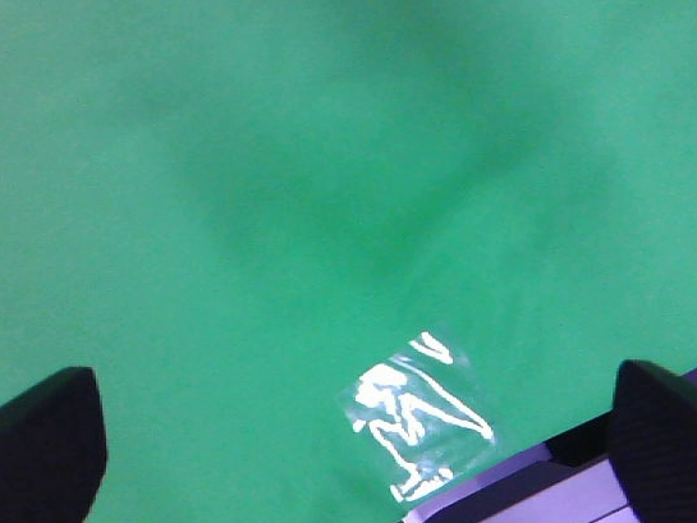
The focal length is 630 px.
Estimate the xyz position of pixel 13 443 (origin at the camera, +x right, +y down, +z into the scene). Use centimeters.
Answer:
(-4.8, 2.6, 9.3)

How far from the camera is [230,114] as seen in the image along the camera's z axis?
27.4cm

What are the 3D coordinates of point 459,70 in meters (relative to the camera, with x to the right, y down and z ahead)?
(0.048, -0.082, 0.269)

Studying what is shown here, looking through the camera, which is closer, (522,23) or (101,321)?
(522,23)

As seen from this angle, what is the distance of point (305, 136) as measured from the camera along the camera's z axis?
0.903ft

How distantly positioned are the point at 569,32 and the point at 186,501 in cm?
27.4

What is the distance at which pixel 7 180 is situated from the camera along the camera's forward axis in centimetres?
28.1

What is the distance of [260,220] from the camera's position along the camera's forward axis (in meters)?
0.282

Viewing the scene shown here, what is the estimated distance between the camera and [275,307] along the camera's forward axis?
288 mm

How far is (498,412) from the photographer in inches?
11.59

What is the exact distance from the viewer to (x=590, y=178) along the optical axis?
0.902 feet

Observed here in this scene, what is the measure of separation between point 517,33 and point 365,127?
0.247 ft

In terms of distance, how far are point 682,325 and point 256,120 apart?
21.1 centimetres

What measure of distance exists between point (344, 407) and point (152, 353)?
0.300ft

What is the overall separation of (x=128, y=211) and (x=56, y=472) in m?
0.193

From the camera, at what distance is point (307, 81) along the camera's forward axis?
0.271 m

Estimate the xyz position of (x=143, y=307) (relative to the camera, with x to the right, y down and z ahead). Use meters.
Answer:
(-0.093, 0.021, 0.290)

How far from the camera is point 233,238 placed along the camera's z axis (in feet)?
0.930

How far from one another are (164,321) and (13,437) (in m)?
0.201
